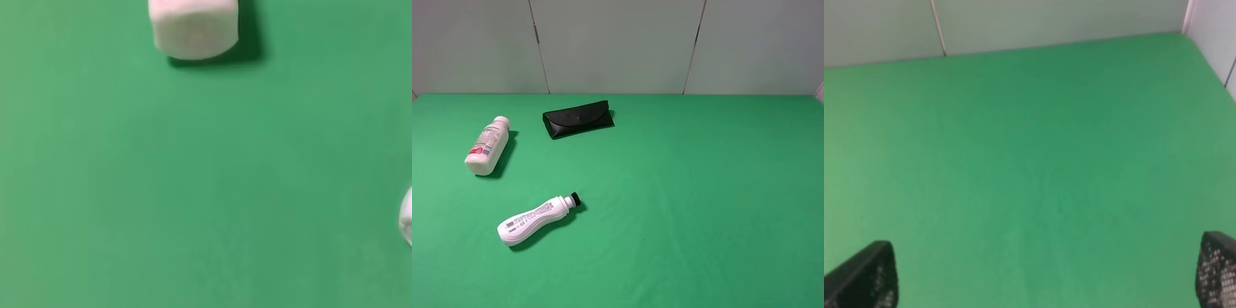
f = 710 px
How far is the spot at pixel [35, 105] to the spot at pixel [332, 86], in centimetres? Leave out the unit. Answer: 16.9
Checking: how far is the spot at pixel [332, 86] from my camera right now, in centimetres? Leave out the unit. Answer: 40.4
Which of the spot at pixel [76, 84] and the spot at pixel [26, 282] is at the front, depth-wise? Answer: spot at pixel [26, 282]
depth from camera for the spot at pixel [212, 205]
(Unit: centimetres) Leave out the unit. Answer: 37.6
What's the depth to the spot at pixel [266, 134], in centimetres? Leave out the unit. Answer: 39.3
